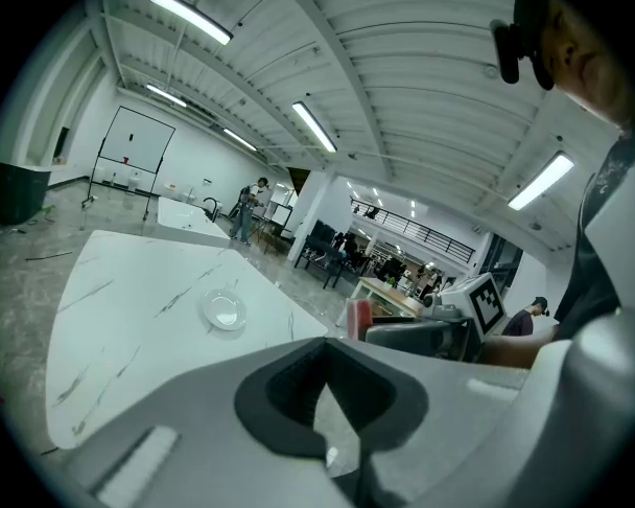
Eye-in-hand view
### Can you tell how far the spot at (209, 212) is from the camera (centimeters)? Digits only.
203.6

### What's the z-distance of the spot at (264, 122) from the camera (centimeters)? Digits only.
316.7

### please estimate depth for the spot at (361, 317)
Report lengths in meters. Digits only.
0.153

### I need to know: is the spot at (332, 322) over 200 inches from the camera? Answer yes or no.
No.

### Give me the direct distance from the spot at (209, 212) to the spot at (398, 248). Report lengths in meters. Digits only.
5.375

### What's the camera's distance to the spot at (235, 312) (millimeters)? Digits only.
417

